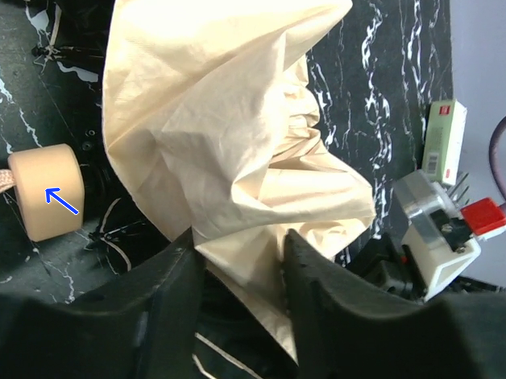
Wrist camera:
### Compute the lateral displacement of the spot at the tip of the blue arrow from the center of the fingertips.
Left: 79 millimeters.

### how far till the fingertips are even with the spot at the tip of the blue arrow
7 millimeters.

